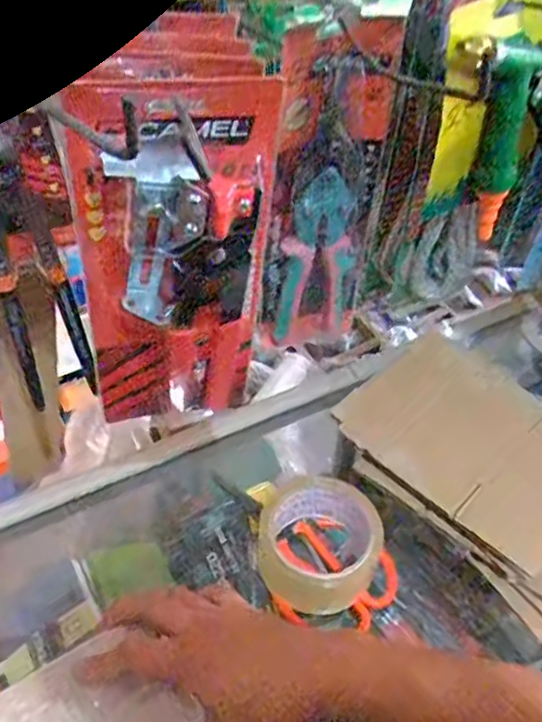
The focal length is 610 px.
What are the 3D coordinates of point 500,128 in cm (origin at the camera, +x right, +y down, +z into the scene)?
(17.6, -17.9, 47.2)

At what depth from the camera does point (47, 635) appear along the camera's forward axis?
0.60 metres

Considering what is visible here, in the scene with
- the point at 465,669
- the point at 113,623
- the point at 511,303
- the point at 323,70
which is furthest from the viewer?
the point at 511,303

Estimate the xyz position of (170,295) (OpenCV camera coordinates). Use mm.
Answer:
(-58, -38, 352)

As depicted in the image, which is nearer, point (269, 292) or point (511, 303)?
point (269, 292)

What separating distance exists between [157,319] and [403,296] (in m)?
0.34

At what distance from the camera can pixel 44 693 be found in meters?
0.36

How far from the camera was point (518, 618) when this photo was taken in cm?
49.6

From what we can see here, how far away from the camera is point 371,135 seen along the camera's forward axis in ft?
1.60

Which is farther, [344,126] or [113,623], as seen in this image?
[344,126]

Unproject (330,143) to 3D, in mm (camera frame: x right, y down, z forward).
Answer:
(46, -168, 474)

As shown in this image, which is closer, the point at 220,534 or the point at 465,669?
the point at 465,669

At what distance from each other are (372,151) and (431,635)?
0.49 m

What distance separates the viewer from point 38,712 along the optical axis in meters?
0.35

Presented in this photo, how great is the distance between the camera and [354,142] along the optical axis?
18.87 inches

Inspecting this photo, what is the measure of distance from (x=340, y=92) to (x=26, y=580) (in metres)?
0.60

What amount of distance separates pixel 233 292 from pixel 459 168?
9.90 inches

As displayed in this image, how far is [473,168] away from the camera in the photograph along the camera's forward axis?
51.2 cm

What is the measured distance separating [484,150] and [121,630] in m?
0.45

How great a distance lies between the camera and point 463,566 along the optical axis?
52.7 centimetres

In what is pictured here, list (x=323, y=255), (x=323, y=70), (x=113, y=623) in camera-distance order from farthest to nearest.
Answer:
(x=323, y=255)
(x=323, y=70)
(x=113, y=623)

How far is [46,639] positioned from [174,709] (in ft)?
0.96

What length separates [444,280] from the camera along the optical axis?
621 millimetres
